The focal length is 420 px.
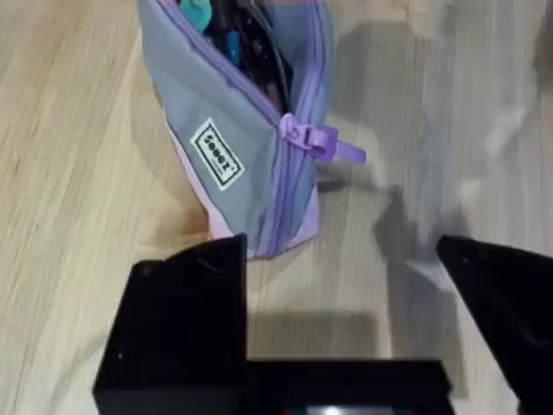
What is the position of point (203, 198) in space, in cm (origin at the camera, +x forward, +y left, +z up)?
(27.0, 4.8, 0.6)

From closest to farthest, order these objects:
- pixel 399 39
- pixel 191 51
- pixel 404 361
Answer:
pixel 404 361 → pixel 191 51 → pixel 399 39

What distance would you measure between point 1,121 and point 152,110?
0.11 metres

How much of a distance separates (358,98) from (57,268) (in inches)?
9.80

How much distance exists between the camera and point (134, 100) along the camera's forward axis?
31.3 cm

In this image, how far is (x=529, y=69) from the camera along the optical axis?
0.34m

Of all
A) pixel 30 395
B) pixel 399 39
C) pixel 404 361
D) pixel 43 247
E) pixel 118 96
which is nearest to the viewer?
pixel 404 361

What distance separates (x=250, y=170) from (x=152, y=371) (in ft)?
0.45

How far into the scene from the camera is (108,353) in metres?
0.12

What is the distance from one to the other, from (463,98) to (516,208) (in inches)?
3.57

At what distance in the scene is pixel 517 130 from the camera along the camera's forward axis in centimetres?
32.4

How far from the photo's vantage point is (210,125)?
243 millimetres

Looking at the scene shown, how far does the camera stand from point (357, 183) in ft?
1.00

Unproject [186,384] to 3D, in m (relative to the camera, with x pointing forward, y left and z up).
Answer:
(0.109, 0.024, -0.047)

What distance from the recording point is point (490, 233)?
0.30 metres

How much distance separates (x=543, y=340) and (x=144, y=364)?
12.7 centimetres

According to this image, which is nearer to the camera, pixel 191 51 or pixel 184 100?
pixel 191 51

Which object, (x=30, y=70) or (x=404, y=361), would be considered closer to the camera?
(x=404, y=361)

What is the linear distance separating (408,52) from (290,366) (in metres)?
0.30

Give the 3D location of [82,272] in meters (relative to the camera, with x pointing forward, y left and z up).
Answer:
(0.272, 0.130, -0.043)

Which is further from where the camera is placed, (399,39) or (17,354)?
(399,39)

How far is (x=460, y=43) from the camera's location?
346 millimetres

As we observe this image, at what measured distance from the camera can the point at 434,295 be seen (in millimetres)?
283
